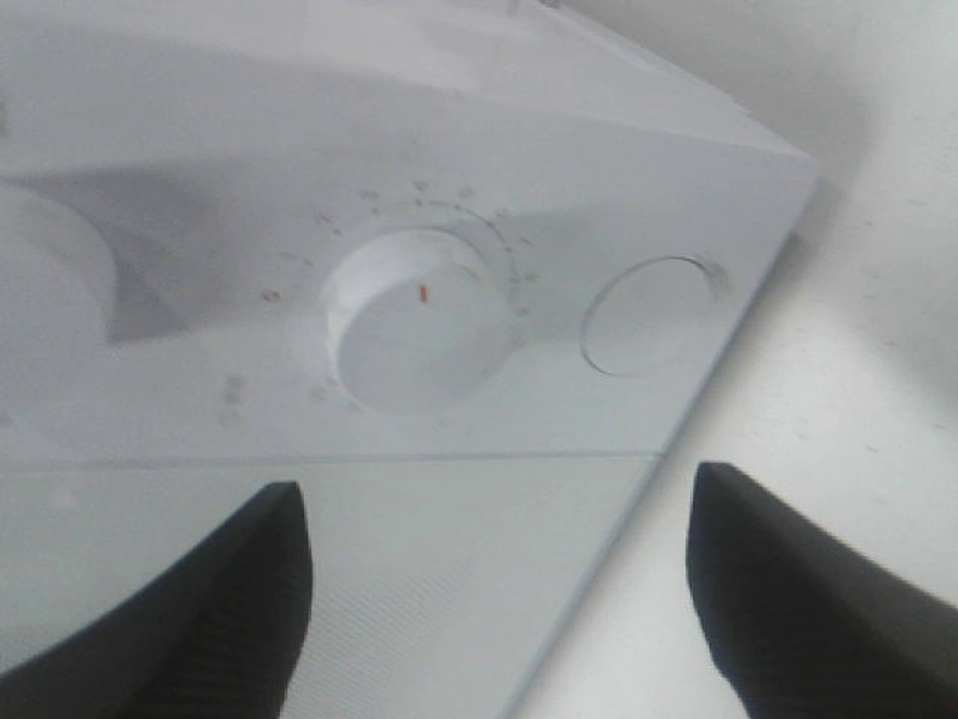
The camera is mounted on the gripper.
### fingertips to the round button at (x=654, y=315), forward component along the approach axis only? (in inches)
The approach-axis offset between the TCP and the round button at (x=654, y=315) is 2.8 inches.

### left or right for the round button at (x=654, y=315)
To center on the round button at (x=654, y=315), the arm must translate right.

